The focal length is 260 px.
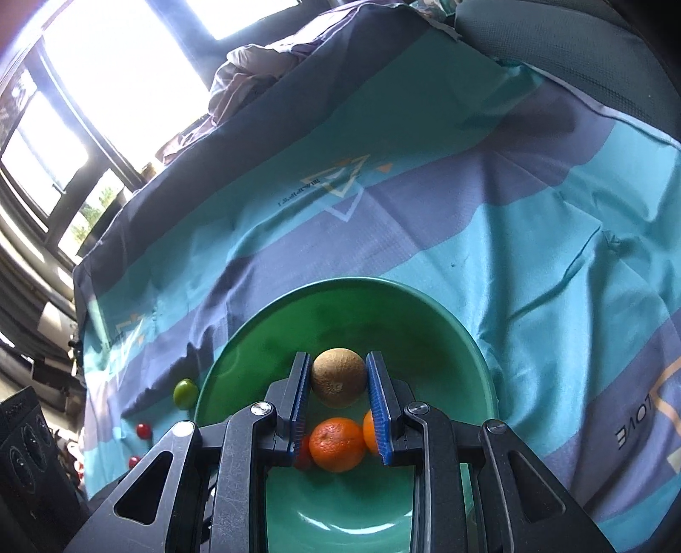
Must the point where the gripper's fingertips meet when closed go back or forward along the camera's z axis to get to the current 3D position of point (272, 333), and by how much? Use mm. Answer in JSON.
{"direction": "forward", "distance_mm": 87}

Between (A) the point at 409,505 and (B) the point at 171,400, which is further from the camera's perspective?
(B) the point at 171,400

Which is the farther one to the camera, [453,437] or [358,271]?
[358,271]

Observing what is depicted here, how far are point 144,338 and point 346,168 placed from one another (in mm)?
531

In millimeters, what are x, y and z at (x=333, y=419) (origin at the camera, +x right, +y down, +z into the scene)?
(-4, 93, 176)

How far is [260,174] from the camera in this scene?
19.60 inches

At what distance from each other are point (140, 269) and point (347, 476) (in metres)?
0.63

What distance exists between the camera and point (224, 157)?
48.0 centimetres

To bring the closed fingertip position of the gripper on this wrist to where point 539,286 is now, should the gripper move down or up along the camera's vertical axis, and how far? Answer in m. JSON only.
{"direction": "up", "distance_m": 0.042}

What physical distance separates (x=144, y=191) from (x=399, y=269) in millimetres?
623

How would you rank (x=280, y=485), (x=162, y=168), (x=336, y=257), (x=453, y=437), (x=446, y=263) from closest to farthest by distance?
1. (x=453, y=437)
2. (x=280, y=485)
3. (x=446, y=263)
4. (x=336, y=257)
5. (x=162, y=168)

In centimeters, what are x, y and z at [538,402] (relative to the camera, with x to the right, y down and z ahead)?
(14.7, 8.1, 14.0)

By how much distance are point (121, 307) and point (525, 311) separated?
0.80 metres

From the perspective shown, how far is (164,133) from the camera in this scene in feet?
2.91

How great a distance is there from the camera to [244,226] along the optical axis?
1.555 feet

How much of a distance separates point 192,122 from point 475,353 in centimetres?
139.0

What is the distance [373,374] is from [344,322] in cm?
11.8

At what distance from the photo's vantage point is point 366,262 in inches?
11.51

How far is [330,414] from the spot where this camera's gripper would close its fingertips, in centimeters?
10.4

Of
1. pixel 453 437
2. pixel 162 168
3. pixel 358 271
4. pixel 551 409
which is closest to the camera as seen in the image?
pixel 453 437

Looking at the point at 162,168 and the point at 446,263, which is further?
the point at 162,168

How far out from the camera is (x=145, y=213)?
0.49 meters

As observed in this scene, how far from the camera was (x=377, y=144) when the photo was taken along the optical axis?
442 mm

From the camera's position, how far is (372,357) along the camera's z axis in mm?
114

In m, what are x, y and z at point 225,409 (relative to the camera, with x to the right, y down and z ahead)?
(-0.096, 0.099, 0.191)

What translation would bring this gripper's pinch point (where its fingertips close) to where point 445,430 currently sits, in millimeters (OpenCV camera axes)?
(31, 5, -63)

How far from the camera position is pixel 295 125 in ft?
1.52
